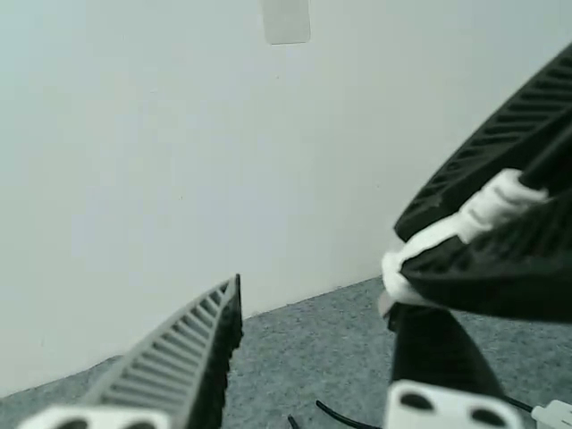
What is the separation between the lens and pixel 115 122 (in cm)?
44.4

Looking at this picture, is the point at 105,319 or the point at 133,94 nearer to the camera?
the point at 133,94

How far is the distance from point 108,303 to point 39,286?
3.02 inches

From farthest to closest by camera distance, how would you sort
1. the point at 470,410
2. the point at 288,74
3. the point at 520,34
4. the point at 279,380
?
1. the point at 520,34
2. the point at 288,74
3. the point at 279,380
4. the point at 470,410

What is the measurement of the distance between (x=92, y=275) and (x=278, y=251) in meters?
0.228

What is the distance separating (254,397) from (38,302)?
0.896 feet

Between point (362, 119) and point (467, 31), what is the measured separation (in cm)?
18.9

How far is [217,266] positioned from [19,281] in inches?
8.74

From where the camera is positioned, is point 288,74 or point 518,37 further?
point 518,37

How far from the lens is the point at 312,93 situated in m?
0.503

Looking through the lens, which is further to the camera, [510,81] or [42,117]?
[510,81]

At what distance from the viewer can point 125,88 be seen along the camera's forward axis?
43.9cm

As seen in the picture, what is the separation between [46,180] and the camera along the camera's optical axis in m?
0.437

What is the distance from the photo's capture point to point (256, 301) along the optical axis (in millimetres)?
549

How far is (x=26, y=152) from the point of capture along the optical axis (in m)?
0.425

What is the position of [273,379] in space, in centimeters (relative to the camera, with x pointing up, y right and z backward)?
(-17.2, -1.1, -42.3)

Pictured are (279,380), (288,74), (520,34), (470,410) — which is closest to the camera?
(470,410)

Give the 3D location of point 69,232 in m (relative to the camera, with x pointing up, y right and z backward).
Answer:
(-0.020, -0.242, -0.457)

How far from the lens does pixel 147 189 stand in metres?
0.471

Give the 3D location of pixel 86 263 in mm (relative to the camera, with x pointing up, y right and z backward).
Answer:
(-56, -230, -471)

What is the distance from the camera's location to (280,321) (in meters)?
0.525

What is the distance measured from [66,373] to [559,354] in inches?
21.45

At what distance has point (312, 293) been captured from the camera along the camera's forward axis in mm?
572
